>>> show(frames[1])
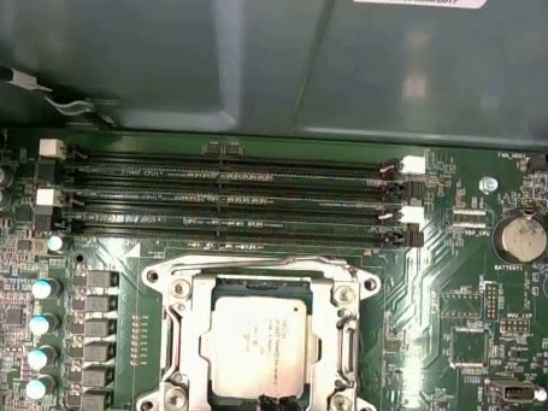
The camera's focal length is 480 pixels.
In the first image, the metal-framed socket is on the left.
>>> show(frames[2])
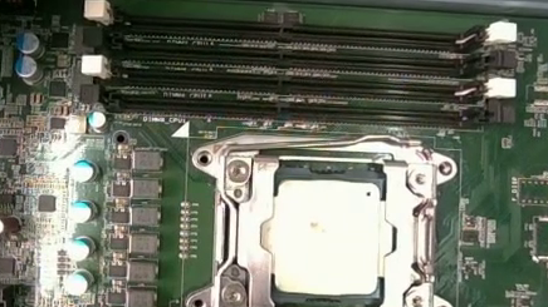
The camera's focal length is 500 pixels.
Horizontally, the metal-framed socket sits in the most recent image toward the right.
